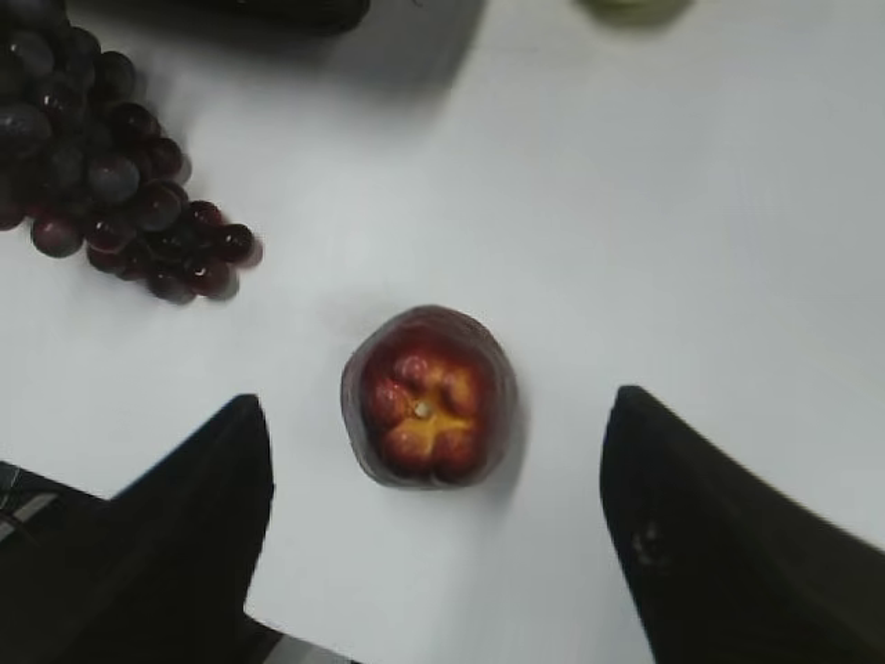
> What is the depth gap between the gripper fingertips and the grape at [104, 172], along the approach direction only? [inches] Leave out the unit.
6
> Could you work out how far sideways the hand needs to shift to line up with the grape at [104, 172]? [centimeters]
left: 12
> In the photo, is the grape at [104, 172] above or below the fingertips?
above
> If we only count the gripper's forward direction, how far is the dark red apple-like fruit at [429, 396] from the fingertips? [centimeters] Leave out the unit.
9
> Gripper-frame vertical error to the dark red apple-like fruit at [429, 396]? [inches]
down: 2
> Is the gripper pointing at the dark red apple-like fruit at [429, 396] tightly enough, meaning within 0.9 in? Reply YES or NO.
NO
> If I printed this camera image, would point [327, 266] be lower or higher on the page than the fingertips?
higher
